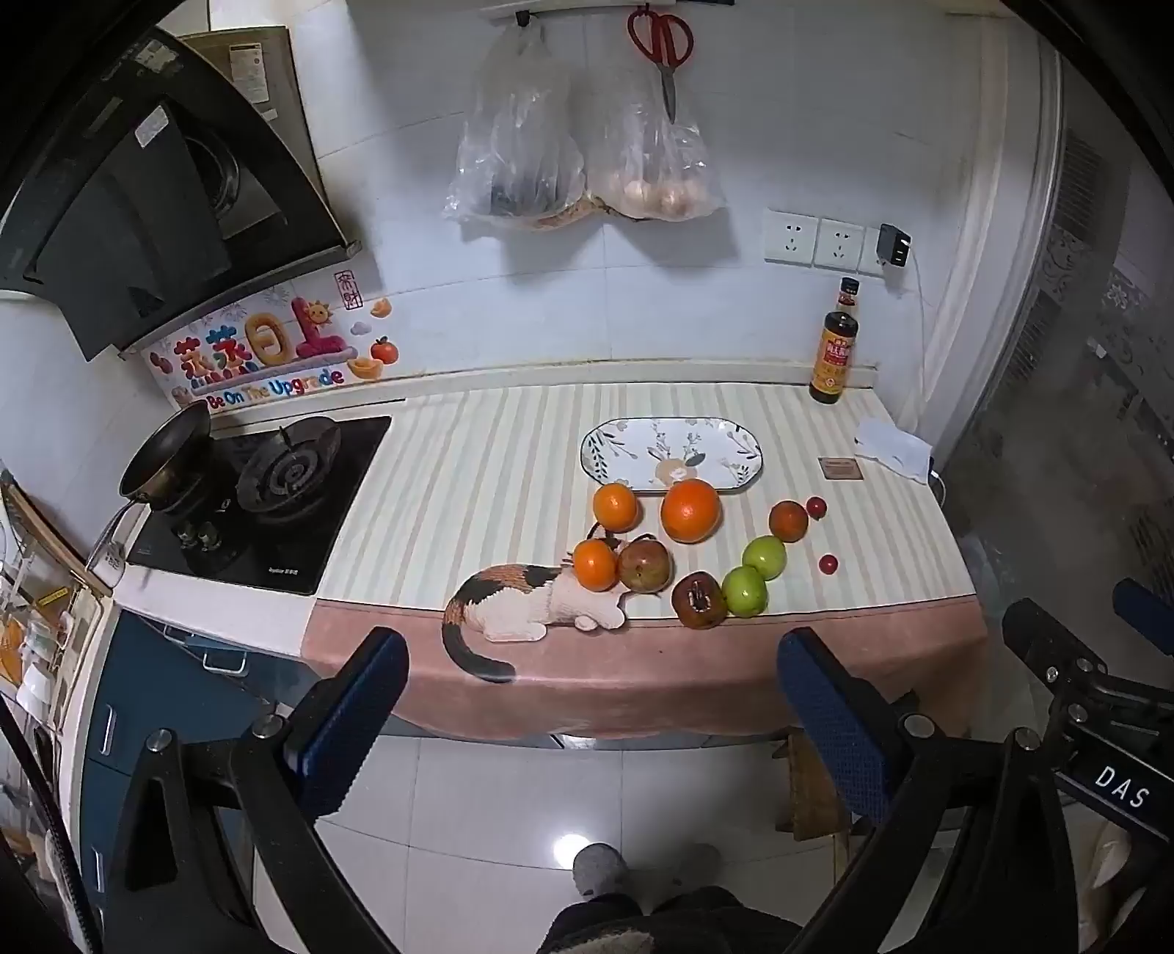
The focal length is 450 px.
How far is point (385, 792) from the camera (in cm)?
103.0
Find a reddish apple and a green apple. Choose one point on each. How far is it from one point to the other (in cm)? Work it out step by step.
Reddish apple: at (646, 566), depth: about 51.9 cm
Green apple: at (745, 591), depth: about 49.1 cm
Gap in the image plane: about 11.7 cm
Depth gap = 51.9 - 49.1 = 2.8 cm
Distance = sqrt(gap in the image plane^2 + depth gap^2) = sqrt(11.7^2 + 2.8^2) = 12.0 cm
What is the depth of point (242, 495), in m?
0.658
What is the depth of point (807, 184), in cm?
51.3
